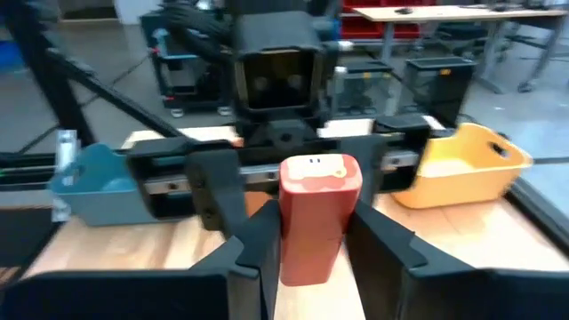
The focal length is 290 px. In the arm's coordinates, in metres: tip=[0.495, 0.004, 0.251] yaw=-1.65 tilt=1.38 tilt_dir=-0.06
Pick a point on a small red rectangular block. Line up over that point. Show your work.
Small red rectangular block: at (321, 177)
Spot straight below the gripper: (314, 262)
Gap right in the image ≈ 0.002 m
Gap up in the image ≈ -0.012 m, after correcting for the viewing angle (in raw pixels, the point is above the landing spot)
Image right, in the arm's axes = (cos(yaw), sin(yaw)) = (cos(-1.65), sin(-1.65)) = (-0.079, -0.997)
Image up, in the arm's axes = (-sin(yaw), cos(yaw)) = (0.997, -0.079)
Move = gap right · image right + gap up · image up = 0.002 · (-0.079, -0.997) + (-0.012) · (0.997, -0.079) = (-0.012, -0.001) m
Goal = tip + move = (0.495, 0.004) + (-0.012, -0.001) = (0.483, 0.003) m
Length of the move = √((-0.012)² + (-0.001)²) = 0.012 m
Already lined up (within 0.02 m)? 0.012 < 0.02, so yes
